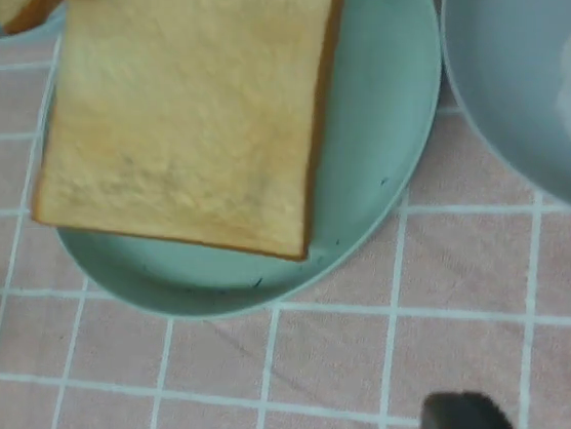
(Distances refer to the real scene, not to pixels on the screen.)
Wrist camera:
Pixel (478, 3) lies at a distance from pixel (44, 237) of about 217 mm.
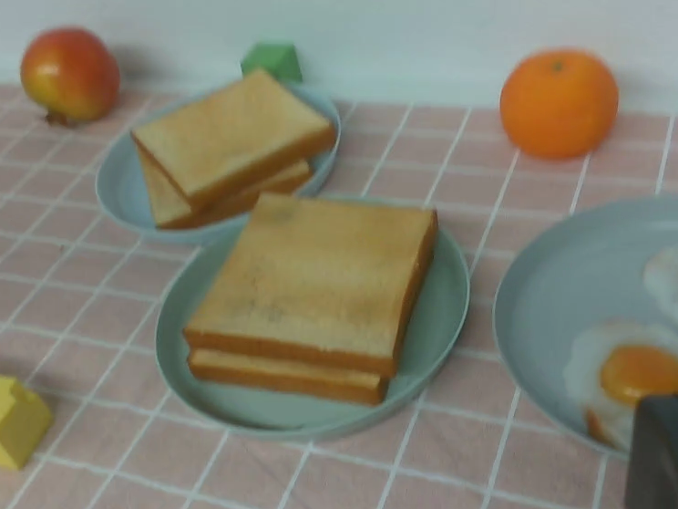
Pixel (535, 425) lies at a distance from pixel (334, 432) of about 100 mm.
